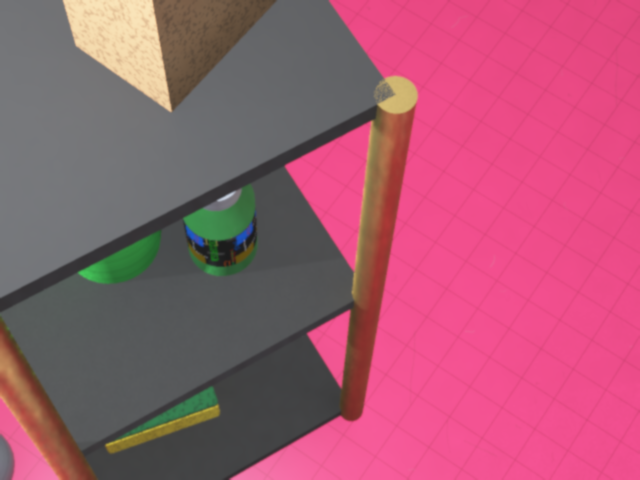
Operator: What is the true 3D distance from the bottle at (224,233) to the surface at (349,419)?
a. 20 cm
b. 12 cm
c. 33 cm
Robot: c
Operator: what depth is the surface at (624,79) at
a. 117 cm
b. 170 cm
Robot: a
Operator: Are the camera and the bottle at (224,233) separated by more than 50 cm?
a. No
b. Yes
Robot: b
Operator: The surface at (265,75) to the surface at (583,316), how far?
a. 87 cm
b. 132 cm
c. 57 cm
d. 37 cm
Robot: c
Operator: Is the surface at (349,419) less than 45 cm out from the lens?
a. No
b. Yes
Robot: a
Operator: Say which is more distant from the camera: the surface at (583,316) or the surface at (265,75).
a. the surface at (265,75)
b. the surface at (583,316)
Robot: b
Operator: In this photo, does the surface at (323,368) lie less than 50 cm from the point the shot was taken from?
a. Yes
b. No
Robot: b
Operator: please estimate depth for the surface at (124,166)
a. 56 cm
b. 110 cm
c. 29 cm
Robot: a
